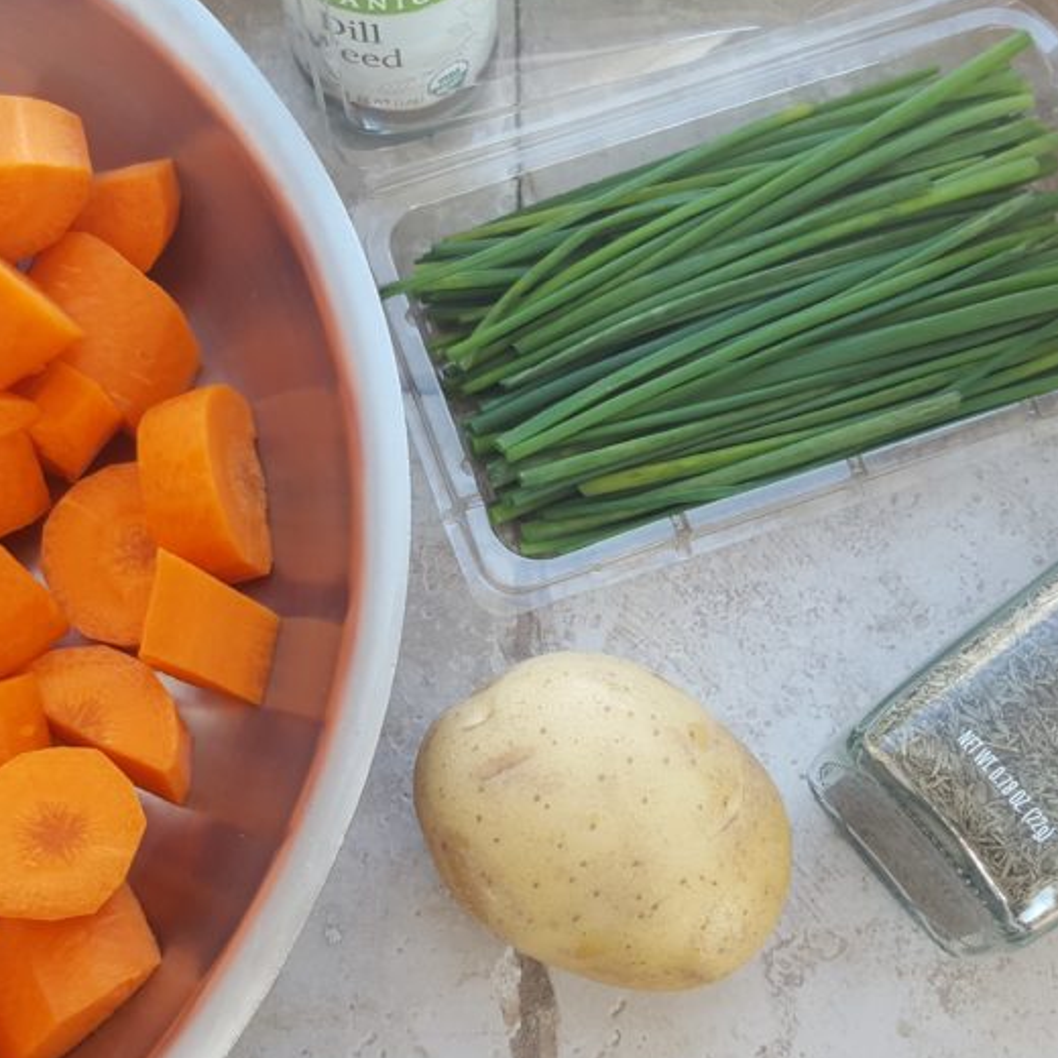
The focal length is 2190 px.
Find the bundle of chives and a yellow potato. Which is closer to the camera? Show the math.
Bundle of chives: pixel (763, 304), depth: about 43.0 cm
Yellow potato: pixel (603, 823), depth: about 38.5 cm
Comparison: 38.5 < 43.0
Closer to the camera: yellow potato
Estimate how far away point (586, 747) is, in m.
0.387
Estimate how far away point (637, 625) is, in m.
0.441
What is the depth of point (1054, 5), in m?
0.481
